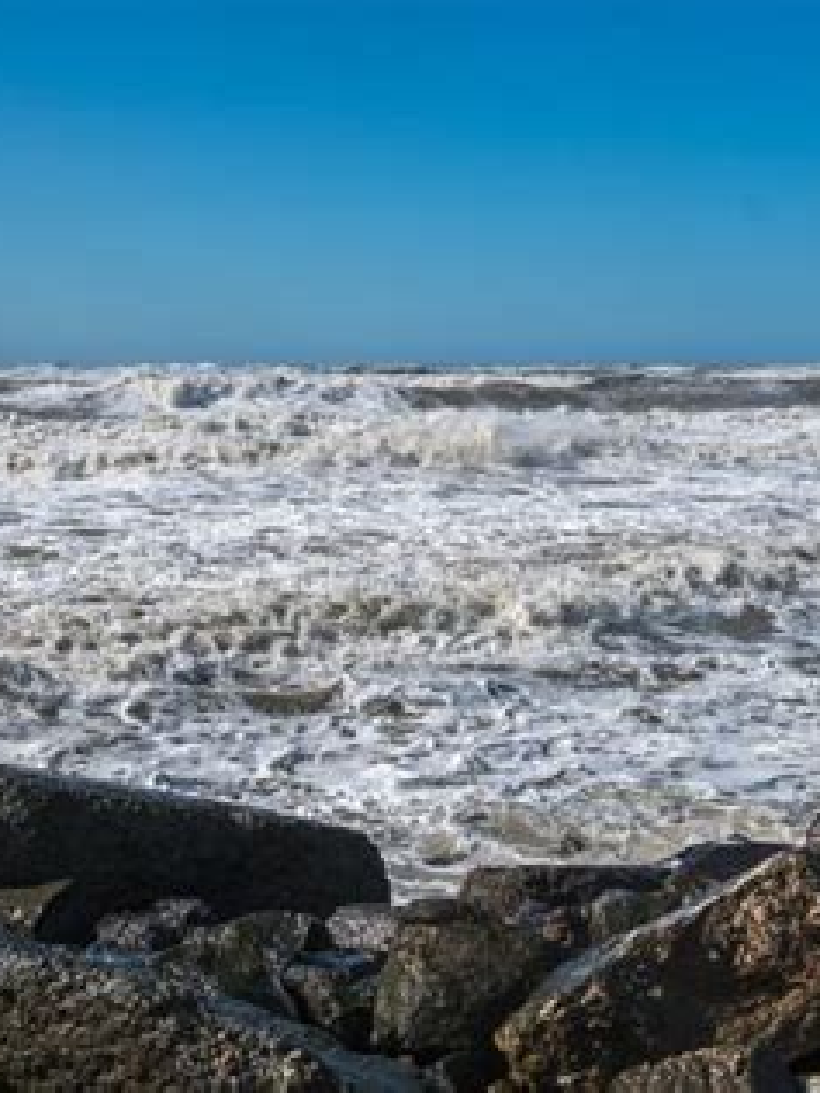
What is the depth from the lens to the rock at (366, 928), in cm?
443.0
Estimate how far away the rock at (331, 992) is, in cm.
391.4
